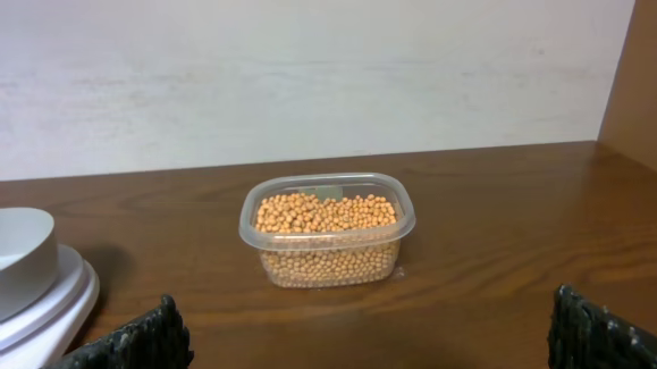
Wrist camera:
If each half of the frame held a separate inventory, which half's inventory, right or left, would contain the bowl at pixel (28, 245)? left
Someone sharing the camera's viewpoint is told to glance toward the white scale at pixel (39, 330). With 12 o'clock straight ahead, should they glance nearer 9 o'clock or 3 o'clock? 9 o'clock
